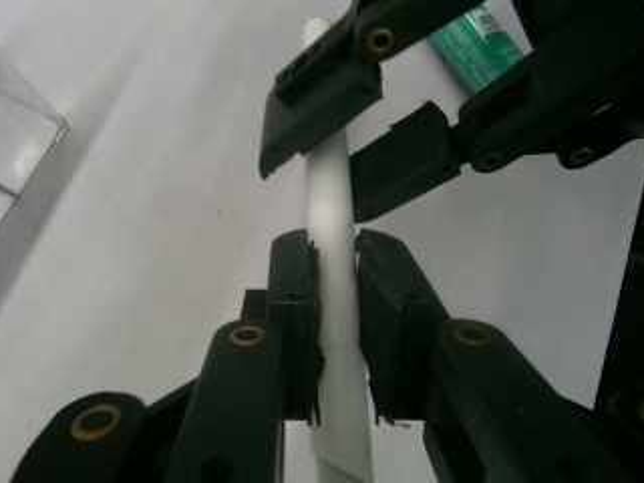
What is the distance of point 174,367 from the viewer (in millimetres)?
173

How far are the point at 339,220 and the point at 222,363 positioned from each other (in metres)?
0.045

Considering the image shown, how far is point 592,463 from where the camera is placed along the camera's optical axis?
1.88 inches

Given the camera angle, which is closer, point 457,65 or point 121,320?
point 121,320

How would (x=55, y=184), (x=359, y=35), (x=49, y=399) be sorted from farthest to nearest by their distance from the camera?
(x=55, y=184), (x=49, y=399), (x=359, y=35)

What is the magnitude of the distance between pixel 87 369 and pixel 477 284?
6.53 inches

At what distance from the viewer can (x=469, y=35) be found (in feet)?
0.630

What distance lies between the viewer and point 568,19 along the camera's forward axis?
10.9 cm

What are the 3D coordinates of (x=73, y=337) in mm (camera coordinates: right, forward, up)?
(-103, 173, -40)

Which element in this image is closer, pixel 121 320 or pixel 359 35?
pixel 359 35

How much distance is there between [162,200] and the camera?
189 mm

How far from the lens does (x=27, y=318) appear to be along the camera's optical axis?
0.173 m

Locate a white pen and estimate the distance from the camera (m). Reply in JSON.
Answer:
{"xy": [331, 202], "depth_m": 0.099}

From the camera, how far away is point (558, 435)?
0.051 meters

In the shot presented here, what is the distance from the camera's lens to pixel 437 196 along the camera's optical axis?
7.81 inches

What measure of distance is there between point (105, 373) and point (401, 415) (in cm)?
14.0

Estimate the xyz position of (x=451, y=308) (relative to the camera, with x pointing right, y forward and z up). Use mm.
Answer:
(54, 187, -28)
